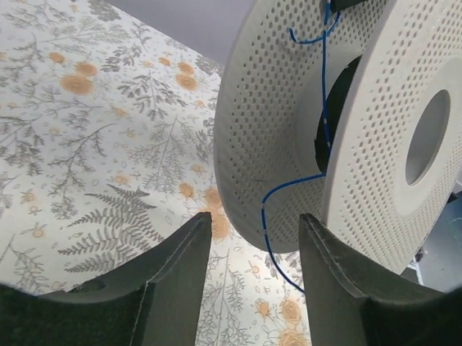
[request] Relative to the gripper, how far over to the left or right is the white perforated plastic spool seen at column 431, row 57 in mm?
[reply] right: 74
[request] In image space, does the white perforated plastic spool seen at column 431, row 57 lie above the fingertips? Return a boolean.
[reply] true
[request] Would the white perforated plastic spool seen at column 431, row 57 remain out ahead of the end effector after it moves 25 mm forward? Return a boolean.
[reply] true
